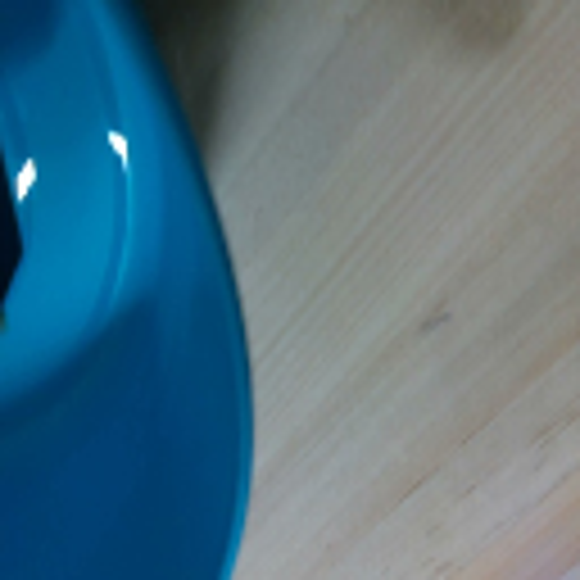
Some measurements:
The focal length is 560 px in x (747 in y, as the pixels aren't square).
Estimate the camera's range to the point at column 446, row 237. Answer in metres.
~0.11 m.

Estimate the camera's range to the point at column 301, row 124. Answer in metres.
~0.09 m.

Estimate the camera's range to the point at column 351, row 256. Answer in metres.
~0.11 m.

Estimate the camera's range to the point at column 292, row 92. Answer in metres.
~0.09 m.

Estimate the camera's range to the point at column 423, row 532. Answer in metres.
~0.15 m.

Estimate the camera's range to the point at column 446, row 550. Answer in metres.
~0.15 m.

